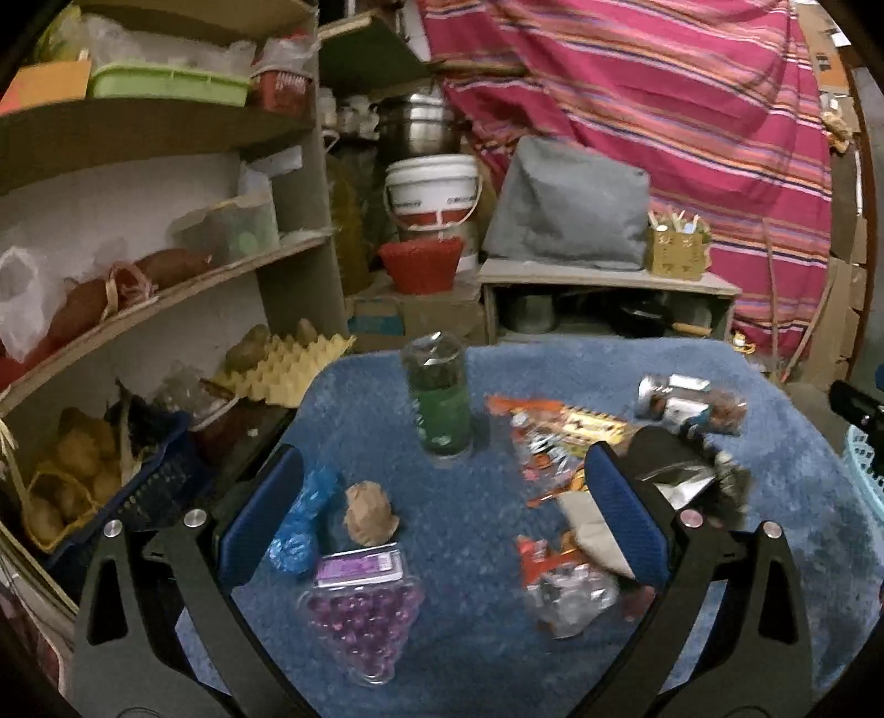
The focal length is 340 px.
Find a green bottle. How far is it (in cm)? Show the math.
Pixel: (440, 404)
Edges: (411, 401), (468, 389)
Span in pixels = sqrt((468 - 411)**2 + (401 - 389)**2) = 58 px
True span ~ 5.3 cm
Depth = focal length * true span / span in pixels = 340 * 5.3 / 58 = 31.1 cm
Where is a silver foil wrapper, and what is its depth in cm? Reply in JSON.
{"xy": [569, 591], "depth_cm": 14.4}
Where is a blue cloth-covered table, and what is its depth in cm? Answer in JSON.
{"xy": [487, 531], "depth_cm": 26.1}
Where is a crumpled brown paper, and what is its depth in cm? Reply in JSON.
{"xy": [368, 517], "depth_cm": 23.6}
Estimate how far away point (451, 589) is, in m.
0.210
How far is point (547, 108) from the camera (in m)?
0.912
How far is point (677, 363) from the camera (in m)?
0.448
